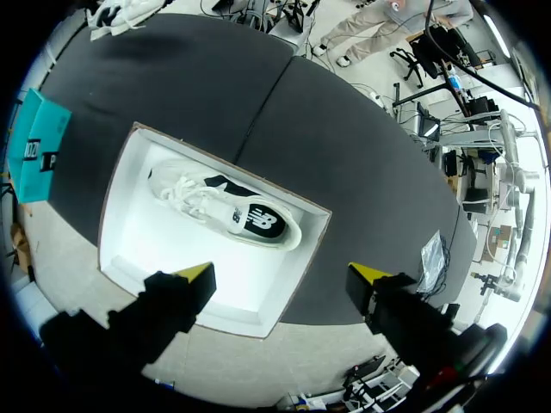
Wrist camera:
In terms of distance to the camera, which is greater: the white shoebox or the sneaker at <195, 189>? white shoebox
How much distance lies between the sneaker at <195, 189> and the white shoebox at <146, 238>, point to point in cm? 19.0
How wide must the gripper open to fit around the sneaker at <195, 189> in cm? 8.2
